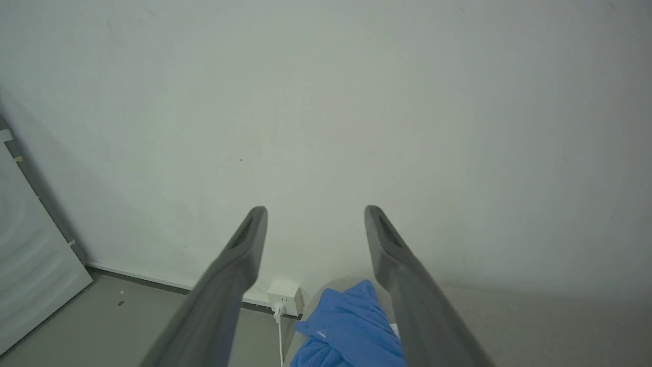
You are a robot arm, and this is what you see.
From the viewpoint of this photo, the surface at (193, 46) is 19.6 in away.
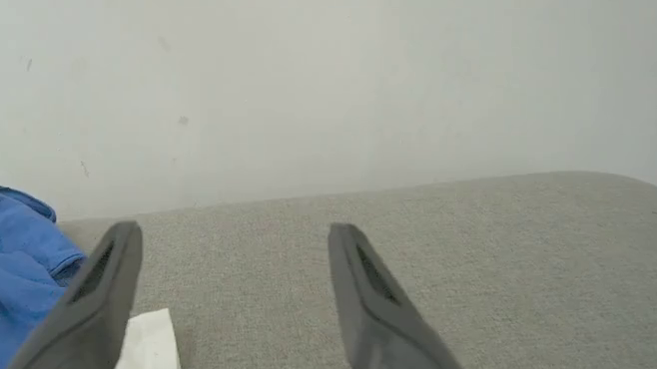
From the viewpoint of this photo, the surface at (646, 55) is 23.2 in away.
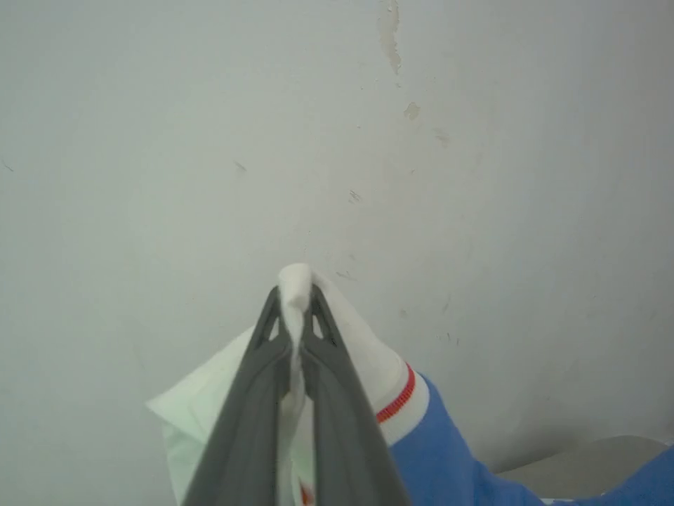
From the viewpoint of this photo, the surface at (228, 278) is 13.9 in away.
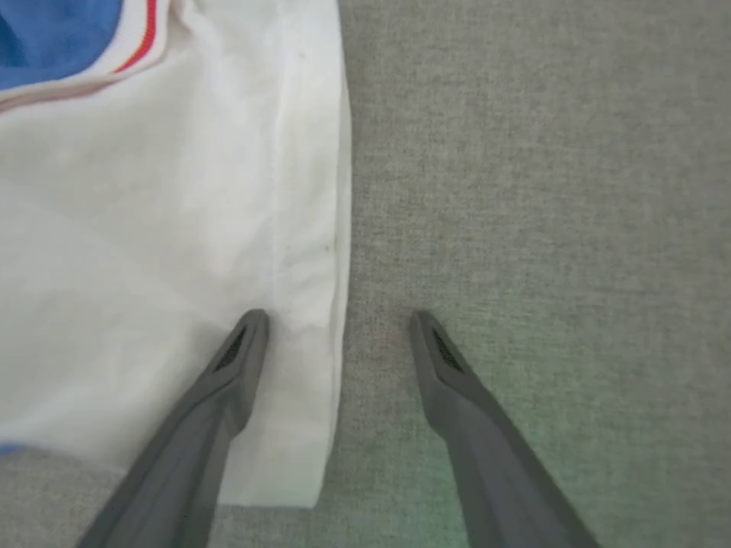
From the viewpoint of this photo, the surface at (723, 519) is 3.6 in away.
